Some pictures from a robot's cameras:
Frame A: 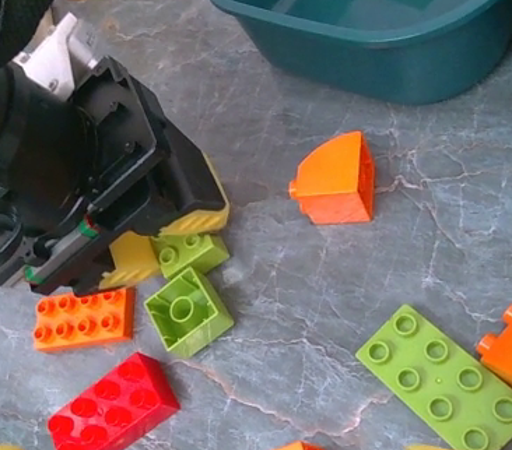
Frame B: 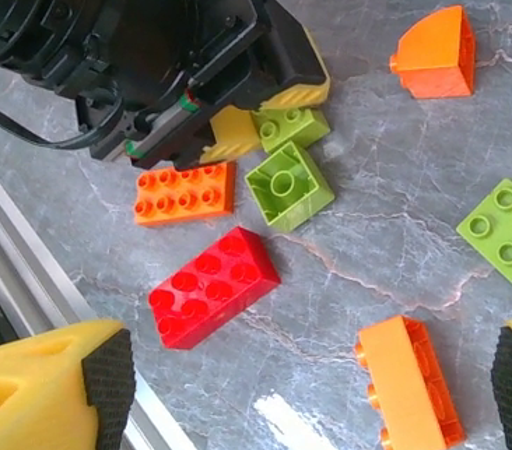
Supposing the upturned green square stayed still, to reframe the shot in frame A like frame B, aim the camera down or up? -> Down
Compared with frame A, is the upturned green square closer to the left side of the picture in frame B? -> No
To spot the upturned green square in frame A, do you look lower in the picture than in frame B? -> Yes
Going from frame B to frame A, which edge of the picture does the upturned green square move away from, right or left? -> Right
